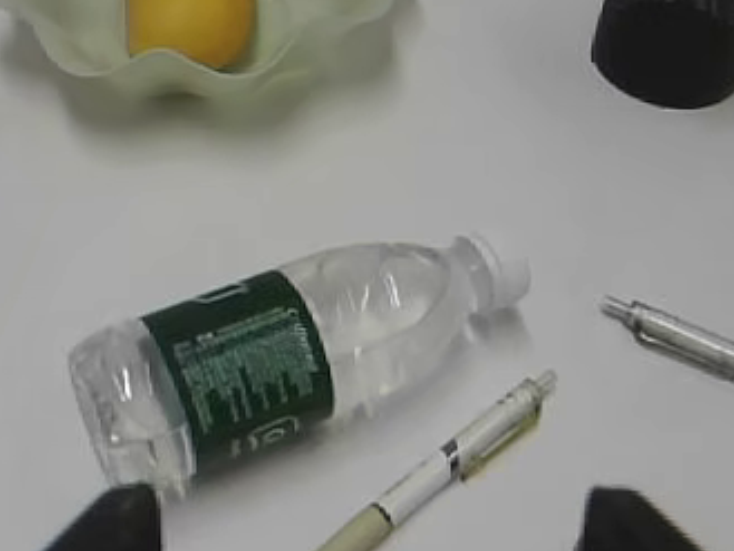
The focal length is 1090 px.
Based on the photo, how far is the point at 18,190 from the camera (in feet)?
1.609

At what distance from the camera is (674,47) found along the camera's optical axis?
20.67 inches

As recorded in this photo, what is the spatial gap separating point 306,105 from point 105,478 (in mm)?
220

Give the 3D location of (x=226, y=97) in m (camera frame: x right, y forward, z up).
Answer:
(-0.066, 0.516, 0.084)

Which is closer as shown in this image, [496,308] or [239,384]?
[239,384]

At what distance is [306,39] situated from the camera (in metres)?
0.499

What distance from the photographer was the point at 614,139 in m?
0.533

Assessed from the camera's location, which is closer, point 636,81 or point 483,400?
point 483,400

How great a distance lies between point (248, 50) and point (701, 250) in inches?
9.49

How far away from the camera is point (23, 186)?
49.3cm

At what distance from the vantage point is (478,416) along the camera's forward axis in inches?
16.59

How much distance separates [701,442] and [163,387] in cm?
20.6

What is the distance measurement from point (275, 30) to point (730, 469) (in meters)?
0.311

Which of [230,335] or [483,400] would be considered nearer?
[230,335]

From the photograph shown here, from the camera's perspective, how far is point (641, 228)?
49.6 centimetres

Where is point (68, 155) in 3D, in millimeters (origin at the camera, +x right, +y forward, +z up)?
(-139, 507, 56)

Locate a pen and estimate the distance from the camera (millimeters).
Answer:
(411, 494), 394 millimeters

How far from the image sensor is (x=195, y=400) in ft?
1.192

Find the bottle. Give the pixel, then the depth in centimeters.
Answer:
(288, 360), 37.7 centimeters
